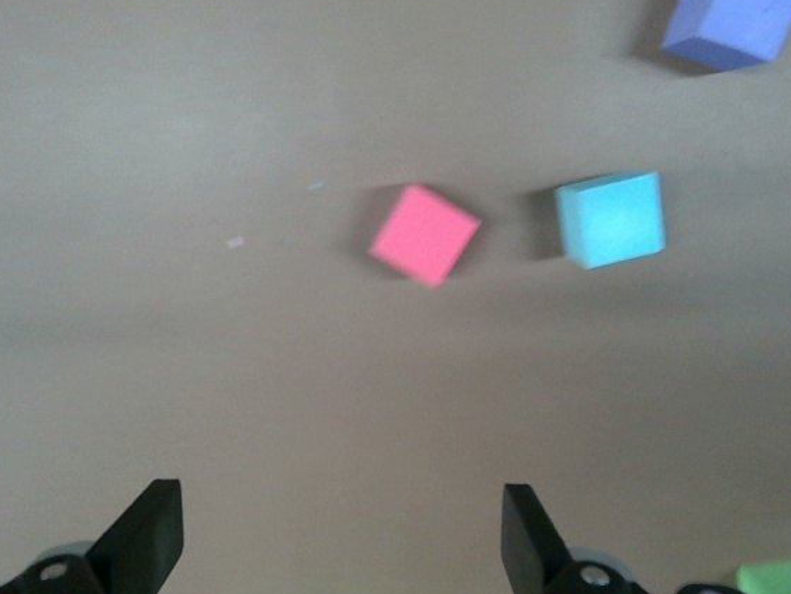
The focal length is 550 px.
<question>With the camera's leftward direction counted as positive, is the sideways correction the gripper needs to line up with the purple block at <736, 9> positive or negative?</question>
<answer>negative</answer>
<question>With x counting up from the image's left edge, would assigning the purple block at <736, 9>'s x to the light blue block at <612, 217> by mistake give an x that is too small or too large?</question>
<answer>too large</answer>
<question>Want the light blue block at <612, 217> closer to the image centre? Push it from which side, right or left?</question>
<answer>right</answer>
